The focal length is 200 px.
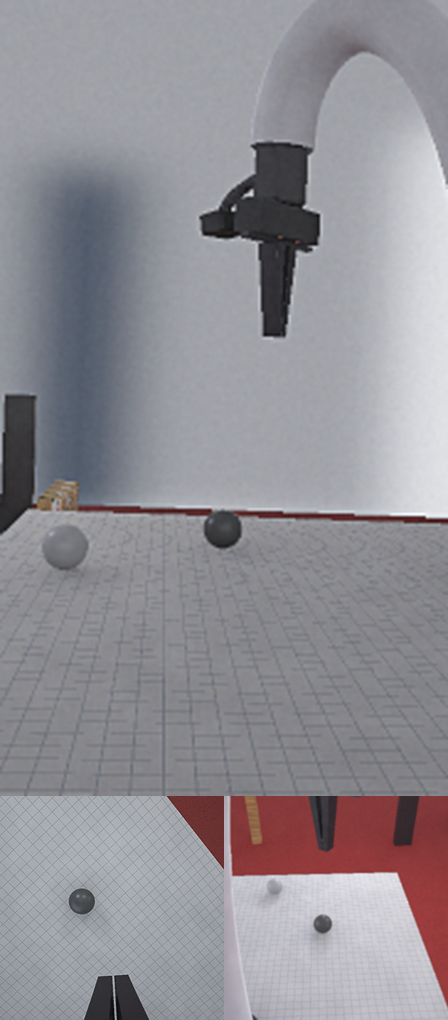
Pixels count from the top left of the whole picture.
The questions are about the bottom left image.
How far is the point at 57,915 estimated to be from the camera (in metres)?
0.35

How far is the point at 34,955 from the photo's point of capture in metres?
0.36

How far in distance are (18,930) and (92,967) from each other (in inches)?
5.79

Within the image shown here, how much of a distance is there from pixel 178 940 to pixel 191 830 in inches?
7.67

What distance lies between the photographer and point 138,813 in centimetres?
33.0

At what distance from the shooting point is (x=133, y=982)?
0.38 m

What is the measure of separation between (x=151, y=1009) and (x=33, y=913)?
0.29 meters

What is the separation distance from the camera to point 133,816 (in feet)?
1.08

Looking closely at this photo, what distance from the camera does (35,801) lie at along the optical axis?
318 mm

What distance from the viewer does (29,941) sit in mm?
353

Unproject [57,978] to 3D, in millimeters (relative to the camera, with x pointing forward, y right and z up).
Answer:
(366, -100, -130)

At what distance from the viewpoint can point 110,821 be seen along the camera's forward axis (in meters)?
0.33

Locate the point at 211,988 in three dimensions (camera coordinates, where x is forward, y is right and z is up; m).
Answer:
(0.387, 0.193, -0.156)

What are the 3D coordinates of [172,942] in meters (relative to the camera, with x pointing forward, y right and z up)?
(0.368, 0.113, -0.064)

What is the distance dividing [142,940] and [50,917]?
16.9cm

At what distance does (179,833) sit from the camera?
339 mm
